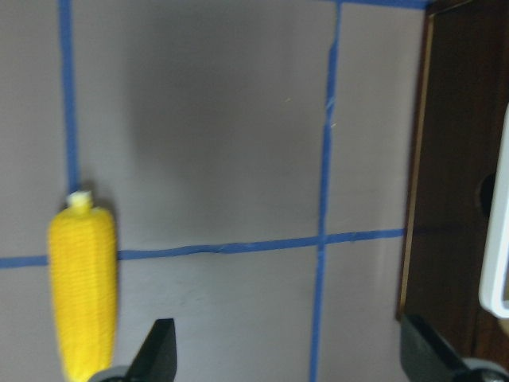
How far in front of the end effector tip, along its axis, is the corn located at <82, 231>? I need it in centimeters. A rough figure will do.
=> 13 centimeters.
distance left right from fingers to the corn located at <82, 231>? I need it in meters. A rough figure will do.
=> Left: 0.15 meters.
